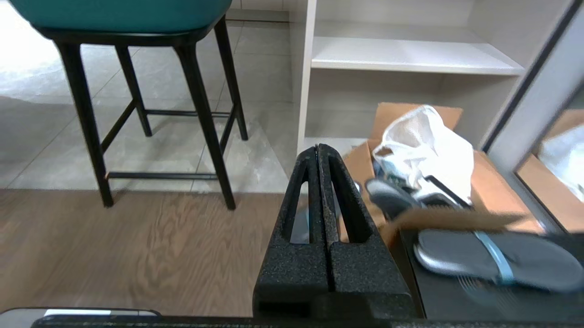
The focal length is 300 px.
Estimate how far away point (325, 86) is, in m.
1.19
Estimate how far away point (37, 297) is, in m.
0.74
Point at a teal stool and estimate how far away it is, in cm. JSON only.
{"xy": [120, 23], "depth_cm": 56.4}
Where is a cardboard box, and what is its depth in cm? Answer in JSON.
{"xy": [495, 199], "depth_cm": 74.9}
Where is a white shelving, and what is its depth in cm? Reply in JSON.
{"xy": [356, 46], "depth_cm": 81.1}
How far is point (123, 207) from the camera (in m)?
0.96
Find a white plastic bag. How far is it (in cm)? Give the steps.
Location: (430, 151)
Endpoints: (387, 127), (470, 175)
Span in the image = sqrt((470 - 387)**2 + (175 - 127)**2) = 96 px
Real span ~ 24.6 cm
Distance from the camera = focal length * real span / span in the image = 300 * 24.6 / 96 = 76.9 cm
